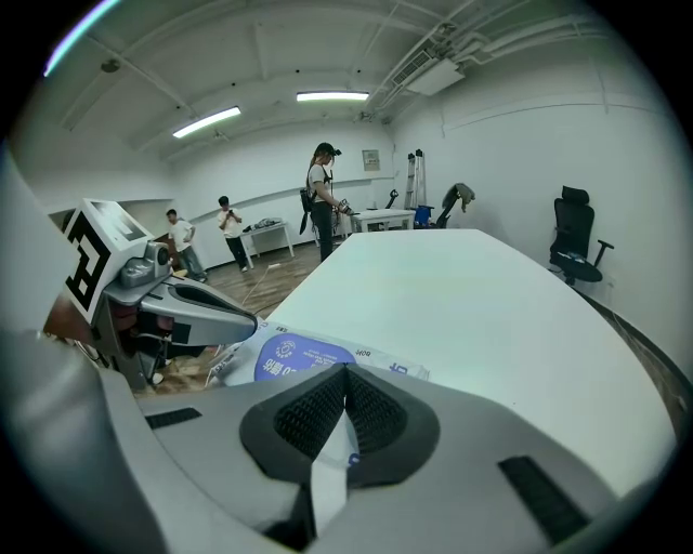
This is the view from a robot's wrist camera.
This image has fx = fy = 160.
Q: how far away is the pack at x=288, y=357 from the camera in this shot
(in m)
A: about 0.157 m
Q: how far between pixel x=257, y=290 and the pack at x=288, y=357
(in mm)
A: about 2410 mm
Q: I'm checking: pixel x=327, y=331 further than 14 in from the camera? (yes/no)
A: no
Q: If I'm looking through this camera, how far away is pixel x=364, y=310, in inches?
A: about 10.0 in
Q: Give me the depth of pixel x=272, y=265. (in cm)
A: about 305.3 cm
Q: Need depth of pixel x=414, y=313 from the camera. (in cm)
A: about 23.1 cm
